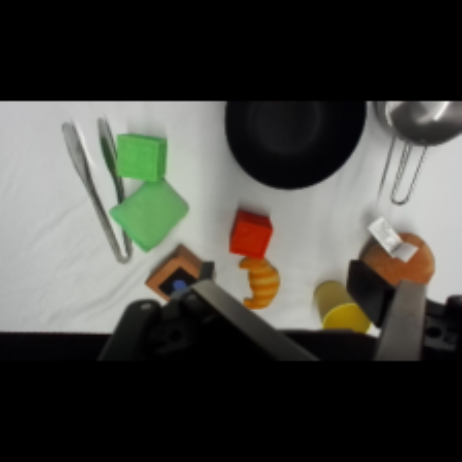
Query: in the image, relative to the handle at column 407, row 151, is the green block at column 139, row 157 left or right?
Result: left
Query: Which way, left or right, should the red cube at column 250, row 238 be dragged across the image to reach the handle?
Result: right
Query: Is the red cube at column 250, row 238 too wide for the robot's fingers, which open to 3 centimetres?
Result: yes
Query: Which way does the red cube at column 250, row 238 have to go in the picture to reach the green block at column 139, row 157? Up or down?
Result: up
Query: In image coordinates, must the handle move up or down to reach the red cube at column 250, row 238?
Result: down
